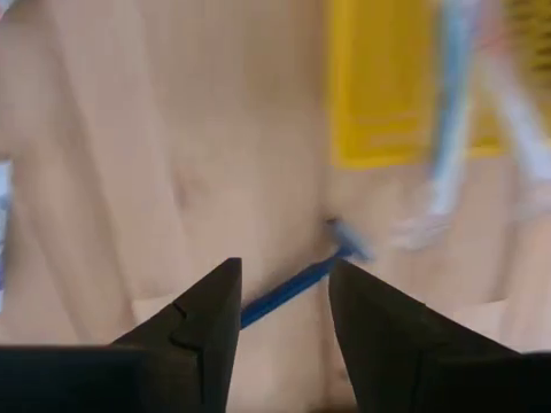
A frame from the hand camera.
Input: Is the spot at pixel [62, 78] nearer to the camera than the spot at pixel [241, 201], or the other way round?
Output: spot at pixel [62, 78]
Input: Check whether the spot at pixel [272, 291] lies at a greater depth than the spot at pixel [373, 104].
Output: Yes
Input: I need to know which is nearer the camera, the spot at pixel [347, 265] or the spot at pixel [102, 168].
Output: spot at pixel [347, 265]
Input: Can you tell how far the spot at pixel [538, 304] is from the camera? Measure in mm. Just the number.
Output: 302
